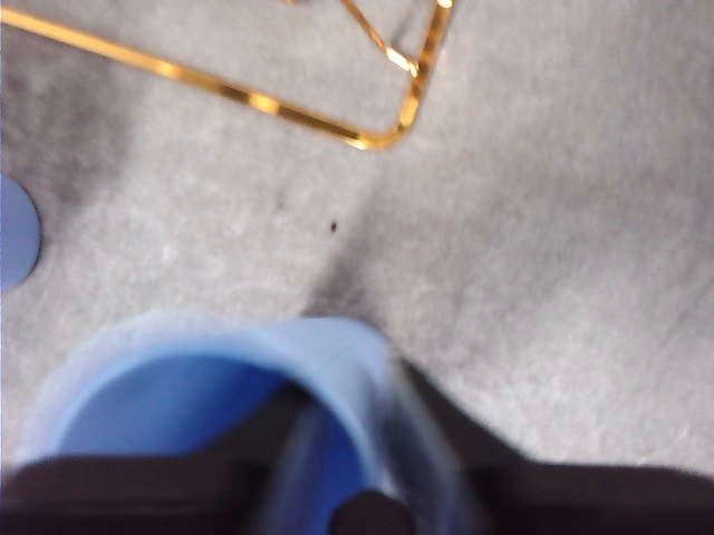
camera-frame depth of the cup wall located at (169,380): 13.6 cm
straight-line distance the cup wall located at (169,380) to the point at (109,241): 11.5 cm
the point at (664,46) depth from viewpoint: 17.6 cm
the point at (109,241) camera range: 22.5 cm
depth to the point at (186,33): 20.8 cm
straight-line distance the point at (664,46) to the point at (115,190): 22.3 cm
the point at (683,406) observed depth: 18.6 cm
